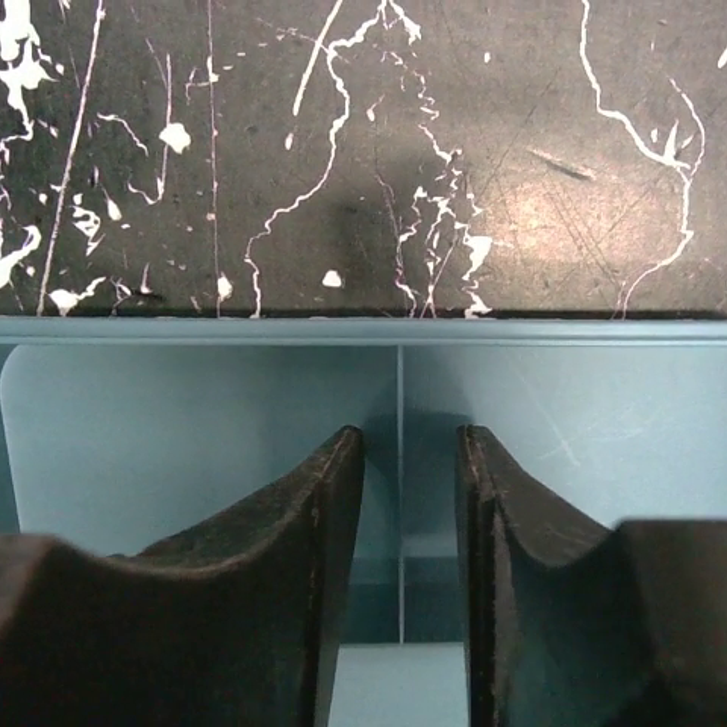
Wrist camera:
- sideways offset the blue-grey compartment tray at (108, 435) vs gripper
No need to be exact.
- 78 mm to the left
